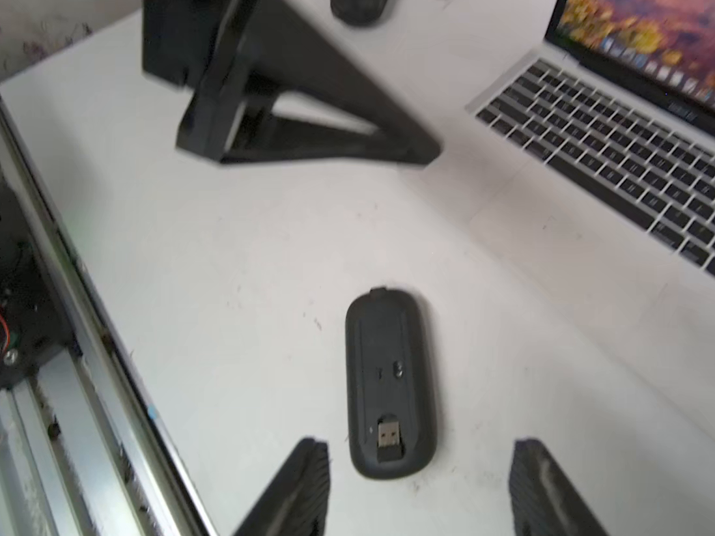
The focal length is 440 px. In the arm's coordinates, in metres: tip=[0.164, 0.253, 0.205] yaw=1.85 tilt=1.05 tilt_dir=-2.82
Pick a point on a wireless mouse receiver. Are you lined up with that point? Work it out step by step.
Wireless mouse receiver: at (389, 438)
Going straight down, the gripper lands at: (441, 504)
Offset right in the picture ≈ -0.029 m
Offset up in the picture ≈ 0.030 m
Picture right, in the arm's axes = (cos(yaw), sin(yaw)) = (cos(1.85), sin(1.85)) = (-0.276, 0.961)
Picture up, in the arm's axes = (-sin(yaw), cos(yaw)) = (-0.961, -0.276)
Move = offset right × picture right + offset up × picture up = -0.029 × (-0.276, 0.961) + 0.030 × (-0.961, -0.276) = (-0.021, -0.036) m
New position = tip + move = (0.164, 0.253) + (-0.021, -0.036) = (0.143, 0.217) m
Distance to move = √((-0.021)² + (-0.036)²) = 0.042 m
Lined up (within 0.02 m)? 0.042 ≥ 0.02, so no
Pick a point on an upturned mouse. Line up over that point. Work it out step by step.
Upturned mouse: at (392, 360)
Going straight down, the gripper lands at: (441, 504)
Offset right in the picture ≈ -0.028 m
Offset up in the picture ≈ 0.073 m
Picture right, in the arm's axes = (cos(yaw), sin(yaw)) = (cos(1.85), sin(1.85)) = (-0.276, 0.961)
Picture up, in the arm's axes = (-sin(yaw), cos(yaw)) = (-0.961, -0.276)
Move = offset right × picture right + offset up × picture up = -0.028 × (-0.276, 0.961) + 0.073 × (-0.961, -0.276) = (-0.062, -0.047) m
New position = tip + move = (0.164, 0.253) + (-0.062, -0.047) = (0.102, 0.206) m
Distance to move = √((-0.062)² + (-0.047)²) = 0.078 m
Lined up before moving (within 0.02 m)? 0.078 ≥ 0.02, so no
